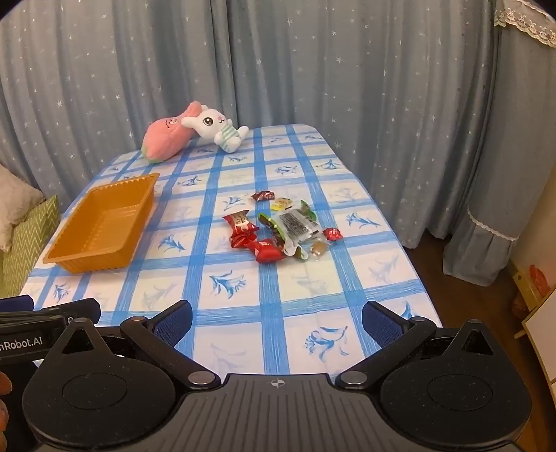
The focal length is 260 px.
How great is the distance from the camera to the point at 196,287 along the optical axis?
0.381 m

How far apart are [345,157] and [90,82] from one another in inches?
45.35

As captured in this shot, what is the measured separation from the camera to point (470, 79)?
0.795 m

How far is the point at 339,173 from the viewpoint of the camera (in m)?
0.606

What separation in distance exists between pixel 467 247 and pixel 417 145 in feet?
1.957

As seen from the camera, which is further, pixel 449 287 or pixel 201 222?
pixel 449 287

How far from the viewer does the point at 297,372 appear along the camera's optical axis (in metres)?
0.271

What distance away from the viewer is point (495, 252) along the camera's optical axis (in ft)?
3.317

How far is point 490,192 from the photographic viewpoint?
0.898 m

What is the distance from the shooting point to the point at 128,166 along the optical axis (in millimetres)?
781

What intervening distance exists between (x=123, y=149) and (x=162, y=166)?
1.287ft

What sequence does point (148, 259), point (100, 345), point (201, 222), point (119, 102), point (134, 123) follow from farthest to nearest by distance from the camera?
point (134, 123) > point (119, 102) > point (201, 222) > point (148, 259) > point (100, 345)

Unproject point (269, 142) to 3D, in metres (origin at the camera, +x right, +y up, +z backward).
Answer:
(-0.026, 0.315, -0.795)

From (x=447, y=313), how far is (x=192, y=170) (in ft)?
4.340

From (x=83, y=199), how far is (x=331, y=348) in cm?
63.0

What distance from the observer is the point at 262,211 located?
20.32 inches

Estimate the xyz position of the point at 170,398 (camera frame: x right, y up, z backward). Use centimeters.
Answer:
(-2.4, -3.5, -4.6)

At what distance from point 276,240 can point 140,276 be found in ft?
0.797

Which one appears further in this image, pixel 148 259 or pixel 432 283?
pixel 432 283

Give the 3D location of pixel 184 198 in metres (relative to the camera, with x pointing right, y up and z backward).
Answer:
(-0.217, 0.100, -0.577)

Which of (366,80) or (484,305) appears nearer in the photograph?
(366,80)

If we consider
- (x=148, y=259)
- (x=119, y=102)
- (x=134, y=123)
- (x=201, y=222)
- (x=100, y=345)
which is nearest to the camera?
(x=100, y=345)

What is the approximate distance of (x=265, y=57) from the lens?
75.5 cm
